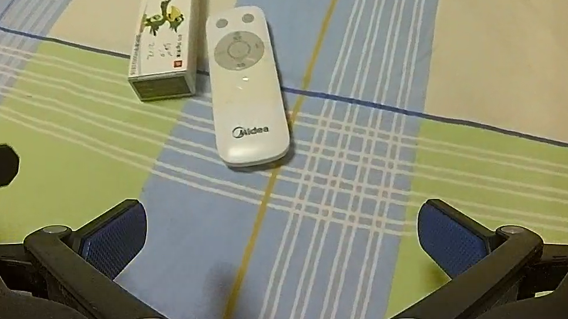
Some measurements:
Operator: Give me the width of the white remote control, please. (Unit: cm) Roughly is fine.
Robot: Approximately 4 centimeters
